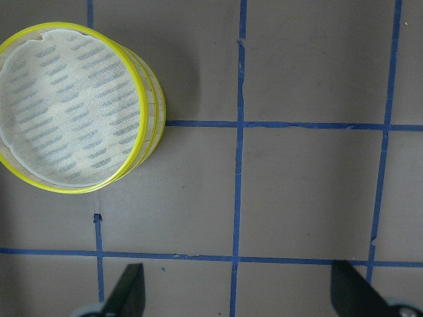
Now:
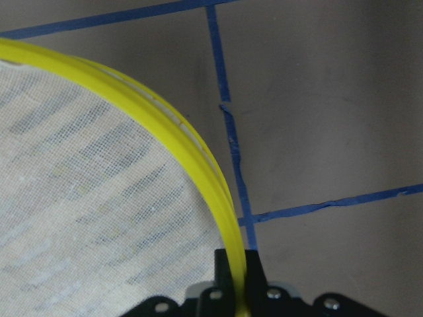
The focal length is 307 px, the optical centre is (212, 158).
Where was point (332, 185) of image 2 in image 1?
[302, 112]
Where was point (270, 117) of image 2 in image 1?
[269, 55]
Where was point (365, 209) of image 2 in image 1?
[321, 133]
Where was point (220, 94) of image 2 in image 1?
[239, 32]
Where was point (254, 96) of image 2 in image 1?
[261, 38]
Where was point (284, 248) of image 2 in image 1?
[261, 149]
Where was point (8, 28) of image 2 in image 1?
out of view
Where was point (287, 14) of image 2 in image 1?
out of view
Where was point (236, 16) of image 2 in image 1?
out of view
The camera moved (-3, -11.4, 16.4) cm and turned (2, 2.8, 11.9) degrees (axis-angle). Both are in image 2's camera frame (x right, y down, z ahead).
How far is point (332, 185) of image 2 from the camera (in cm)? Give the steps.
Match in image 1: (302, 112)
Lens distortion: small
With the camera's turn undone = (302, 112) rotated by (-2, -2.8, -11.9) degrees = (276, 108)
Shift in y = 108 - 185 = -77 px
Pixels from centre = 108 - 158 = -50 px
Depth = (focal length · move down - pixels from centre · move ahead) / shift = (307 · (-11.4) - (-50) · 16.4) / (-77) = (-3499.8 - (-820)) / (-77) = -2679.8 / (-77) = 34.8 cm
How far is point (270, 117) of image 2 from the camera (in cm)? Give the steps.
Match in image 1: (269, 55)
Lens distortion: small
With the camera's turn undone = (269, 55) rotated by (-2, -2.8, -11.9) degrees = (232, 60)
Shift in y = 60 - 117 = -57 px
Pixels from centre = 60 - 158 = -98 px
Depth = (focal length · move down - pixels from centre · move ahead) / shift = (307 · (-11.4) - (-98) · 16.4) / (-57) = (-3499.8 - (-1607.2)) / (-57) = -1892.6 / (-57) = 33.2 cm
